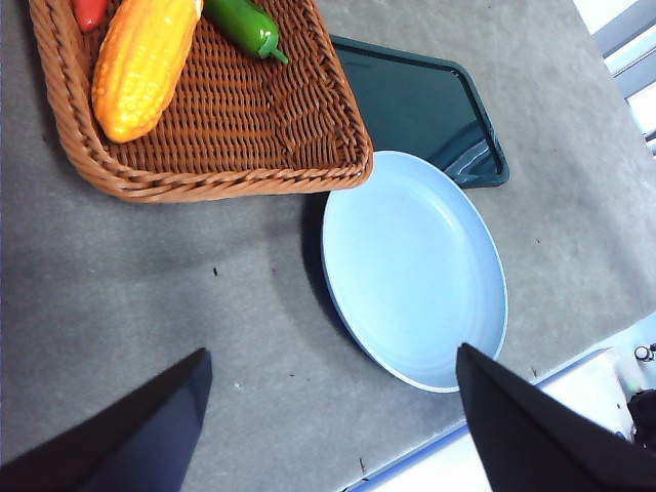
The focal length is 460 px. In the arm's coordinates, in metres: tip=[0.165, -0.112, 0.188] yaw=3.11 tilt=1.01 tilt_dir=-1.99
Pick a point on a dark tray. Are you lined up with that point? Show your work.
Dark tray: pixel (422, 110)
Where the gripper would land if it went straight down: (172, 444)
Gap right in the picture ≈ 0.200 m
Gap up in the picture ≈ 0.347 m
Picture right, in the arm's axes = (cos(yaw), sin(yaw)) = (cos(3.11), sin(3.11)) = (-1.000, 0.032)
Picture up, in the arm's axes = (-sin(yaw), cos(yaw)) = (-0.032, -1.000)
Move = gap right * picture right + gap up * picture up = 0.200 * (-1.000, 0.032) + 0.347 * (-0.032, -1.000) = (-0.211, -0.341) m
New position = tip + move = (0.165, -0.112) + (-0.211, -0.341) = (-0.046, -0.453) m
Distance to move = sqrt((-0.211)^2 + (-0.341)^2) = 0.401 m
Lined up (within 0.02 m)? 0.401 >= 0.02, so no
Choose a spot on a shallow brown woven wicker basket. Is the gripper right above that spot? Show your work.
Shallow brown woven wicker basket: pixel (249, 127)
Where the gripper would land if it went straight down: (172, 444)
Gap right in the picture ≈ 0.011 m
Gap up in the picture ≈ 0.217 m
Picture right, in the arm's axes = (cos(yaw), sin(yaw)) = (cos(3.11), sin(3.11)) = (-1.000, 0.032)
Picture up, in the arm's axes = (-sin(yaw), cos(yaw)) = (-0.032, -1.000)
Move = gap right * picture right + gap up * picture up = 0.011 * (-1.000, 0.032) + 0.217 * (-0.032, -1.000) = (-0.018, -0.217) m
New position = tip + move = (0.165, -0.112) + (-0.018, -0.217) = (0.147, -0.329) m
Distance to move = sqrt((-0.018)^2 + (-0.217)^2) = 0.218 m
Lined up (within 0.02 m)? 0.218 >= 0.02, so no
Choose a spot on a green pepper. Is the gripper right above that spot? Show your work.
Green pepper: pixel (242, 21)
Where the gripper would land if it went straight down: (172, 444)
Gap right in the picture ≈ -0.014 m (measured in the arm's xy plane; from this camera angle, the point appears right of the landing spot)
Gap up in the picture ≈ 0.281 m
Picture right, in the arm's axes = (cos(yaw), sin(yaw)) = (cos(3.11), sin(3.11)) = (-1.000, 0.032)
Picture up, in the arm's axes = (-sin(yaw), cos(yaw)) = (-0.032, -1.000)
Move = gap right * picture right + gap up * picture up = -0.014 * (-1.000, 0.032) + 0.281 * (-0.032, -1.000) = (0.005, -0.281) m
New position = tip + move = (0.165, -0.112) + (0.005, -0.281) = (0.170, -0.393) m
Distance to move = sqrt(0.005^2 + (-0.281)^2) = 0.281 m
Lined up (within 0.02 m)? 0.281 >= 0.02, so no
